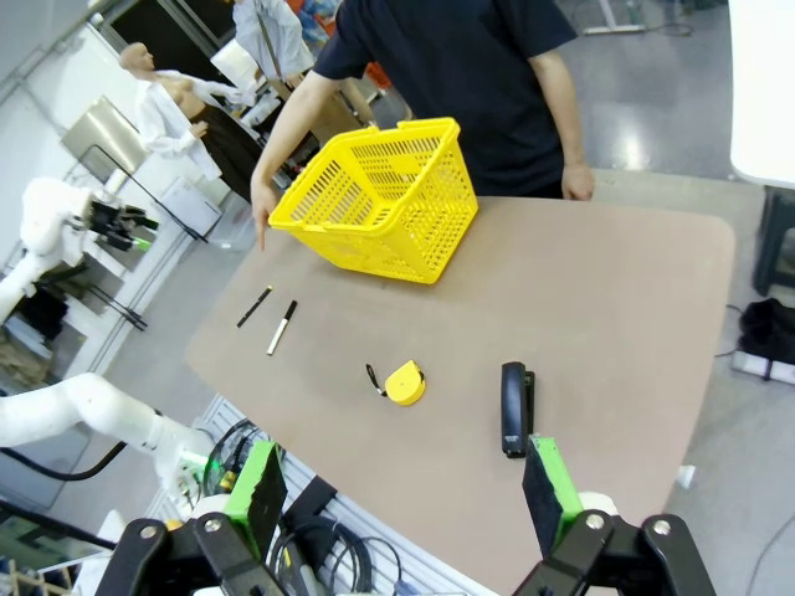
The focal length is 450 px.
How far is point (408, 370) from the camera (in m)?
0.68
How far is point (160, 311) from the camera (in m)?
3.85
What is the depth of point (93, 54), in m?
3.12
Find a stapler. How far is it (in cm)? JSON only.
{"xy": [517, 407], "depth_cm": 52.6}
